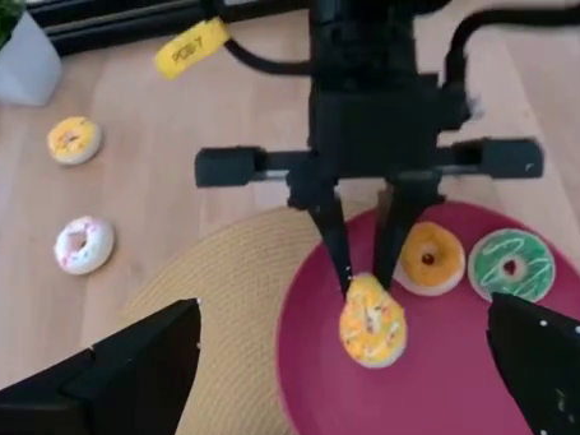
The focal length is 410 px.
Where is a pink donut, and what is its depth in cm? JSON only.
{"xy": [84, 245], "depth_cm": 33.1}
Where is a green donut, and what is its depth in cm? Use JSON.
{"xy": [509, 263], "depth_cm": 26.2}
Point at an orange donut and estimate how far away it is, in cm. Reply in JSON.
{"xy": [427, 257], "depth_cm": 27.3}
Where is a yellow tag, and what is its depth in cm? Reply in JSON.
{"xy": [191, 47], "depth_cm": 20.8}
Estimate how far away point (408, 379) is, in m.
0.258
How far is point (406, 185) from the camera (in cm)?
21.3
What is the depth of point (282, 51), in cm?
40.5
